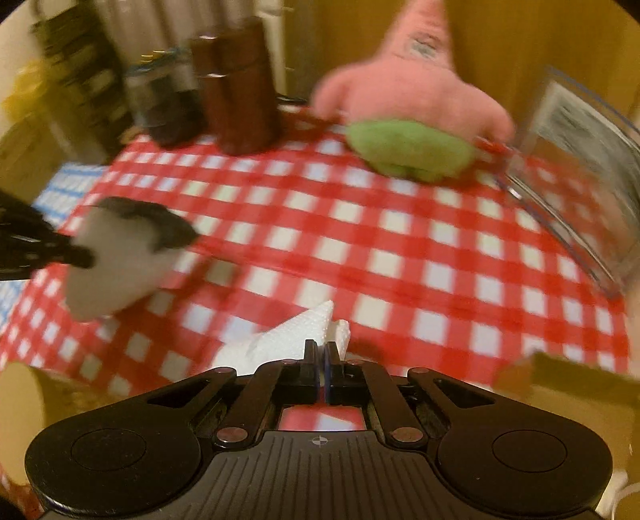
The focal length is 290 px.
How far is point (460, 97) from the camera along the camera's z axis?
244 millimetres

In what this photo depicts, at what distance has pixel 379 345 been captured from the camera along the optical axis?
0.239 metres

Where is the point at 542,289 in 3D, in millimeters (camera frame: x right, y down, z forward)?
(228, 14, 245)

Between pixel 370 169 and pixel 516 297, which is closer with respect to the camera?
pixel 516 297

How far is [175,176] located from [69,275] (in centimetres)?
24.5

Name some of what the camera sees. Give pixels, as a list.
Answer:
- folded white paper towel (288,340)

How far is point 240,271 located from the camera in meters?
0.292

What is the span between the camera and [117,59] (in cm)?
124.2

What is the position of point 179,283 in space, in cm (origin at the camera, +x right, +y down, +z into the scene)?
(-14.9, 0.7, 29.4)

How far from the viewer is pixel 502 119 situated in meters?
0.265

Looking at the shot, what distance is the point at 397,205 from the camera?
31.4cm

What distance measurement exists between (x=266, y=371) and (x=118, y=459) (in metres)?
0.057

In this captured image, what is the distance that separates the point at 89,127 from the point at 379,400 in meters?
2.187

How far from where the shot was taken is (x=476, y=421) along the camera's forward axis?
5.6cm

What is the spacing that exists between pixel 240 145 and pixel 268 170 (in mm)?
64

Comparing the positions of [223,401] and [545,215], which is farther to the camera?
[545,215]

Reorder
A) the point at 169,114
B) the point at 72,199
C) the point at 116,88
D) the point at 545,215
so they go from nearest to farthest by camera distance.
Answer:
the point at 545,215, the point at 169,114, the point at 72,199, the point at 116,88

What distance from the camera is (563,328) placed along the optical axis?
22.0 centimetres
